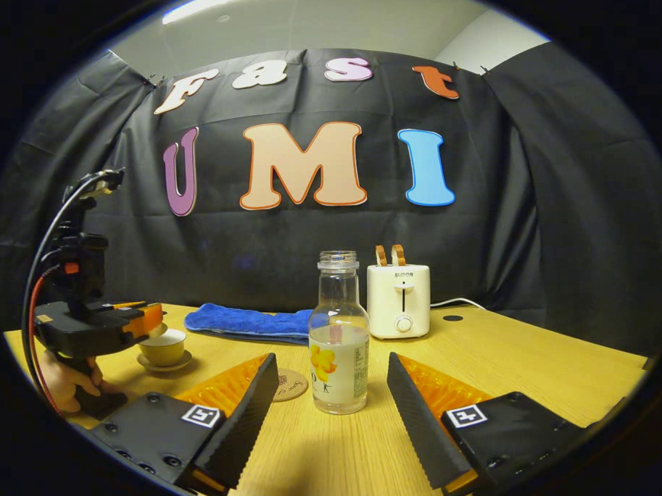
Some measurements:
A string stretched from the spot at pixel column 366, row 248 to the round cork coaster seen at column 291, row 384 would measure 49.6 centimeters.
The distance from the spot at pixel column 259, row 286 to the spot at pixel column 181, row 181 is 52.6 centimeters.
The depth of the spot at pixel column 385, row 232 is 68.9 centimeters.
The range from the camera to the uncovered teacup seen at column 163, row 346 is 25.4 centimeters.
The estimated depth of the round cork coaster seen at column 291, row 384 from the camera is 28.5 centimeters.
